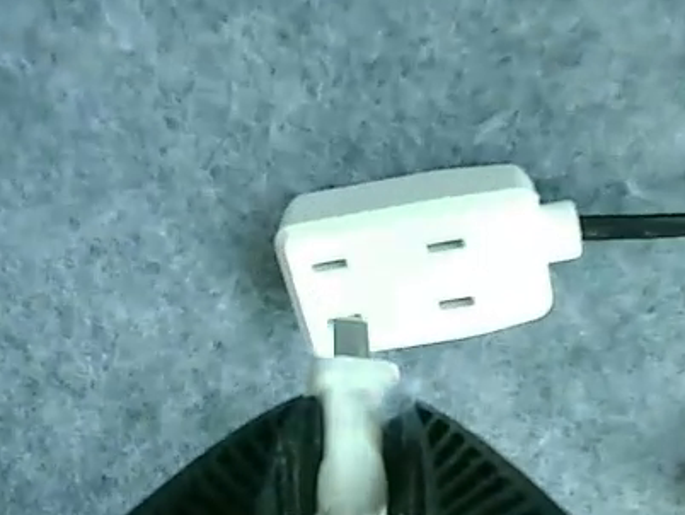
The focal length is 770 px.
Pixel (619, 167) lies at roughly 0.154 m from the camera.
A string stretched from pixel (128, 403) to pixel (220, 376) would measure 0.022 m.
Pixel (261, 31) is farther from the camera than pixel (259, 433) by 0.028 m.
